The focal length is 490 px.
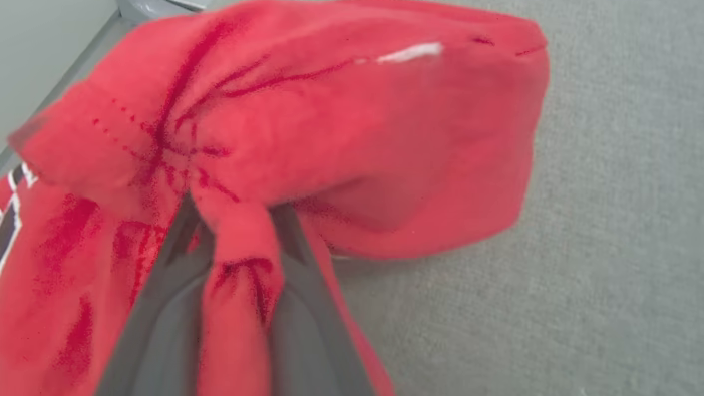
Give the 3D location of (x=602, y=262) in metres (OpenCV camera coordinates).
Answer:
(0.091, 0.023, 0.204)

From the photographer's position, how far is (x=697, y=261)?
0.206 metres

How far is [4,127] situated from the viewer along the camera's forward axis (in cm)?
50.2

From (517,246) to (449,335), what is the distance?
0.045 m

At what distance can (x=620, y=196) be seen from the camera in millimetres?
218

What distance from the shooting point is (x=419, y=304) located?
0.192 meters

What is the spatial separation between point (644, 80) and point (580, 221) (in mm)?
89

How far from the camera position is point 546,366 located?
0.607ft

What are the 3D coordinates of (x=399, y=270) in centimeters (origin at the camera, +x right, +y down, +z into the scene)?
(1.7, 2.7, 19.8)

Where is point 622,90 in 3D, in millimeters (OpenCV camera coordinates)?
(123, -50, 246)

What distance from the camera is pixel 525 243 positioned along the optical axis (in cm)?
20.6

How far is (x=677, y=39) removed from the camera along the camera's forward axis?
269mm

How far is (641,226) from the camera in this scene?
212 millimetres

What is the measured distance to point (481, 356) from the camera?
18.5 centimetres
